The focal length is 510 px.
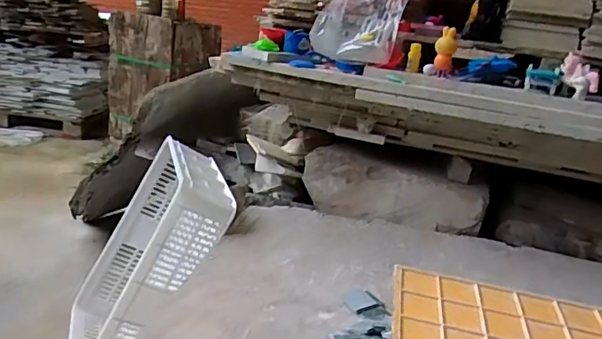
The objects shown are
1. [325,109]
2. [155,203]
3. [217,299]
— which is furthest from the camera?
[155,203]

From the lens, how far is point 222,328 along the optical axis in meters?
0.833

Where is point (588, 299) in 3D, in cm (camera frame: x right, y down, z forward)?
(59.3, 26.7, 108.4)

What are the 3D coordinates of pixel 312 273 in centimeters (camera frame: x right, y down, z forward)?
(2.1, 20.2, 100.6)

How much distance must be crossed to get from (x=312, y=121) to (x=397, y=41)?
0.993 feet

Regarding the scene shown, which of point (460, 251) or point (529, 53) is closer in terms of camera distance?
point (529, 53)

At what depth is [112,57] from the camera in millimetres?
2424

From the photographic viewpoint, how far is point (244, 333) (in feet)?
2.718

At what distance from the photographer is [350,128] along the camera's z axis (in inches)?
46.10

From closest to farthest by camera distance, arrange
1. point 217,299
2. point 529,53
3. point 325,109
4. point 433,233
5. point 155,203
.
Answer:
point 217,299 → point 529,53 → point 325,109 → point 433,233 → point 155,203

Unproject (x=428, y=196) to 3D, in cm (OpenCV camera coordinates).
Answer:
(30.1, 6.4, 122.5)

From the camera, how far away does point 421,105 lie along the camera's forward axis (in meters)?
0.971

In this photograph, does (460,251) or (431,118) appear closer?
(431,118)

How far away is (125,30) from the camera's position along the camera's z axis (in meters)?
2.309

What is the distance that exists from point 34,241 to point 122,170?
1.906 feet

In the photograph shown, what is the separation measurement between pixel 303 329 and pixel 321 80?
0.480 m

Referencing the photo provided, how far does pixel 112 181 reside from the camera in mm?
1629

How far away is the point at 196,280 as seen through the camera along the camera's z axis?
0.956m

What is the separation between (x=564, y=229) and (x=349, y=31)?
705 mm

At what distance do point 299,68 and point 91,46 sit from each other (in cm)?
203.9

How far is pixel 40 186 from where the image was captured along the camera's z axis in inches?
90.22

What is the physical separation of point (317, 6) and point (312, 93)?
20.2 cm
